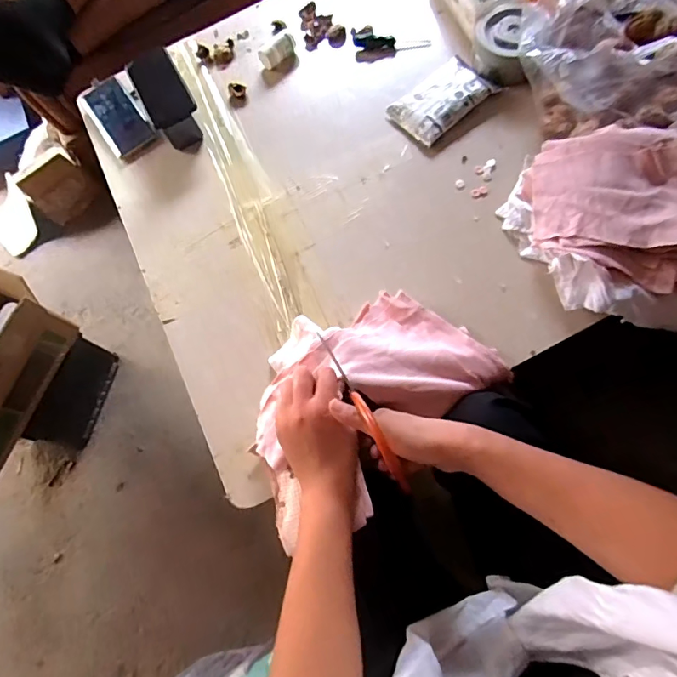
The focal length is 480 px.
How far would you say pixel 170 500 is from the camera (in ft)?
3.410

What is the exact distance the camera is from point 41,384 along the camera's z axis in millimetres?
937

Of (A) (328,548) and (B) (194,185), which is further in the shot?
(B) (194,185)

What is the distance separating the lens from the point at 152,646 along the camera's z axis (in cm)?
96.0

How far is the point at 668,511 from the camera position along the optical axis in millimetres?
361

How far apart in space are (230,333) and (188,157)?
0.310 metres

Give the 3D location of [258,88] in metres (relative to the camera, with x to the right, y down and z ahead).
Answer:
(-0.128, -0.403, 0.770)

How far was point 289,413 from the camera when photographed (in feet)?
1.592

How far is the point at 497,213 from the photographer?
64.0cm

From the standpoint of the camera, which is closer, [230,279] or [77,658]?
[230,279]

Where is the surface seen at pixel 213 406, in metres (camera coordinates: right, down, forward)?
(-0.162, 0.087, 0.617)

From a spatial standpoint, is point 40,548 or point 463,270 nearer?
point 463,270

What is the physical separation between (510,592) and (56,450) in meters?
1.042

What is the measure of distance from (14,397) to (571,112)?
3.370 ft

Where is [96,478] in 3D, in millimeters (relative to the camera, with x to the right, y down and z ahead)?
(-549, 317, 1085)

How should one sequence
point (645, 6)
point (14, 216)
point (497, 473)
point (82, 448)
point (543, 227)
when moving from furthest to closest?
1. point (14, 216)
2. point (82, 448)
3. point (645, 6)
4. point (543, 227)
5. point (497, 473)

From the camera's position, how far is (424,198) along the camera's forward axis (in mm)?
668

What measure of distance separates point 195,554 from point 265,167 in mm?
808

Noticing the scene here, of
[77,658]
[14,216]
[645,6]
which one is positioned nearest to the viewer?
[645,6]

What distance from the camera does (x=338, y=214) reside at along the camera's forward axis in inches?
26.68

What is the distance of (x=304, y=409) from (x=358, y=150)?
42.8 cm

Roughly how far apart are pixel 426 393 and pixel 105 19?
1.022m

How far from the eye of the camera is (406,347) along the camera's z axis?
572 mm
